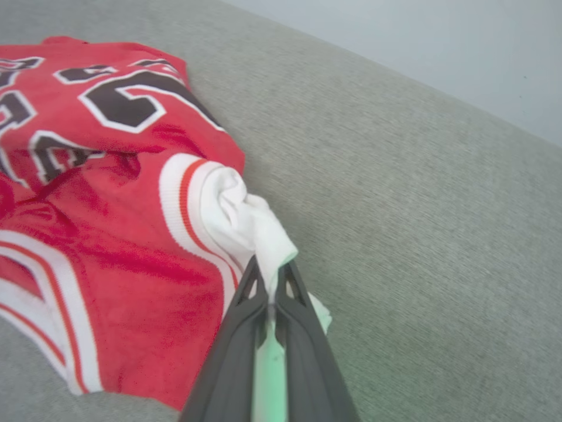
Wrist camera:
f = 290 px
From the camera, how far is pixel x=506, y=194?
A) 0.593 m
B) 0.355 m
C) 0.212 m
C)

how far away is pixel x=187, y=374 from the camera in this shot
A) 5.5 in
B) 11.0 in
A)

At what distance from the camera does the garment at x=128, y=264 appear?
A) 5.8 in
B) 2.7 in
A)

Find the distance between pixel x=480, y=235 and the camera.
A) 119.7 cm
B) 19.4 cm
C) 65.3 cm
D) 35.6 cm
B)

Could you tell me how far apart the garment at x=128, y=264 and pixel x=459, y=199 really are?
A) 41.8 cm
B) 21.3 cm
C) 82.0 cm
B)

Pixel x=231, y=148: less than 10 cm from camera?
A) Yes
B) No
B)

